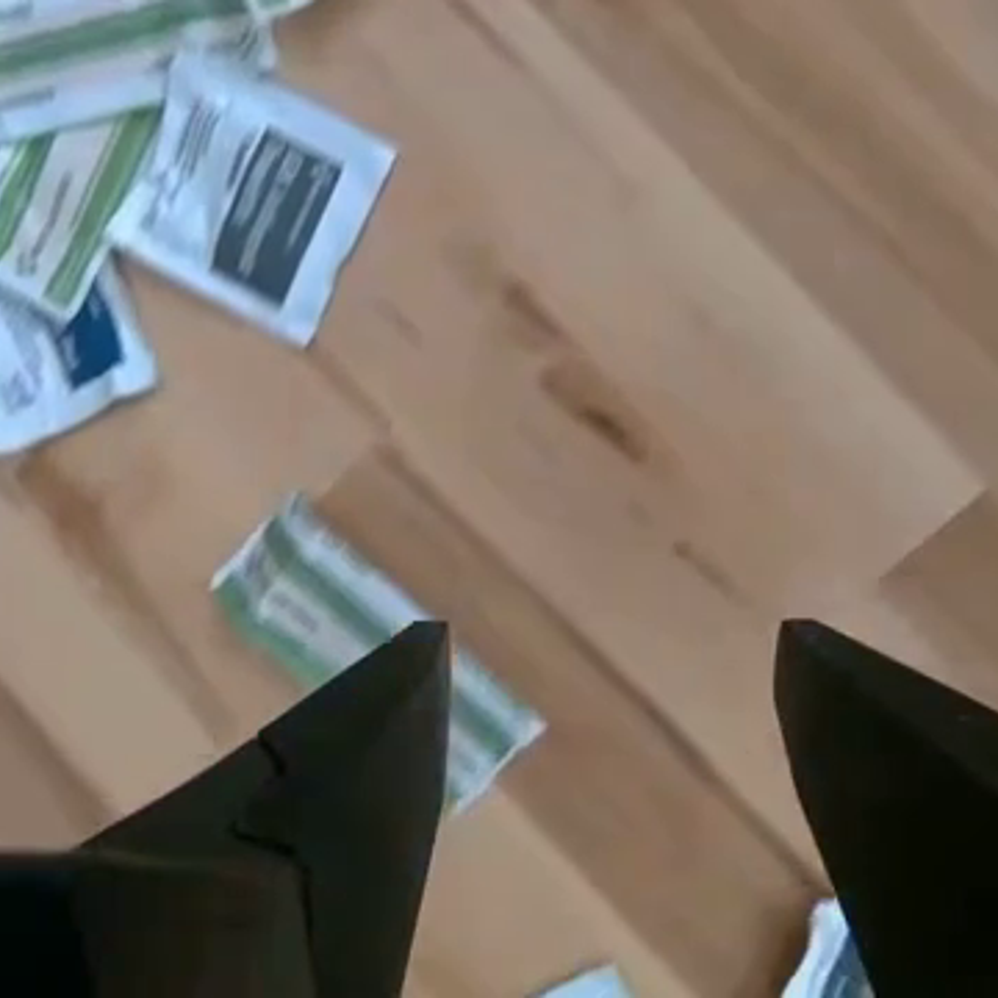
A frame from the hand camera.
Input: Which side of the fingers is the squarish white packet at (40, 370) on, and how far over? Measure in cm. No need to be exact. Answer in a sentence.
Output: The off-center distance of the squarish white packet at (40, 370) from the gripper centerline is 14 centimeters to the left.
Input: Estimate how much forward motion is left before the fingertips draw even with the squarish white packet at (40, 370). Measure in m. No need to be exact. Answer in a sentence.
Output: The gripper's remaining advance to be level with the squarish white packet at (40, 370) is 0.13 meters.
